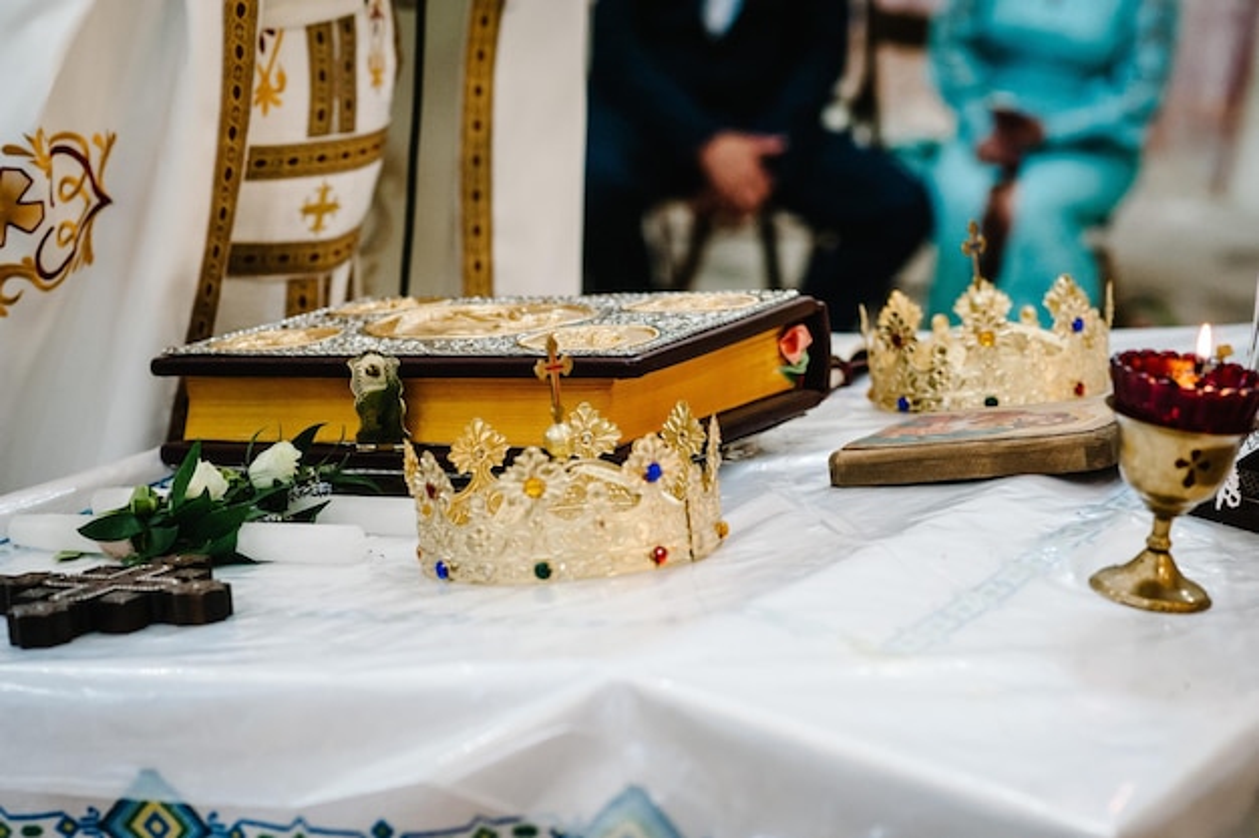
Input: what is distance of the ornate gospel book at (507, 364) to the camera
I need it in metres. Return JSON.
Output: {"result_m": 1.30}
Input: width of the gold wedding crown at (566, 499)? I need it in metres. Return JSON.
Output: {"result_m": 0.15}
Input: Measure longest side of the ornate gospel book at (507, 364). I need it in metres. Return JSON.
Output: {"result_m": 0.40}
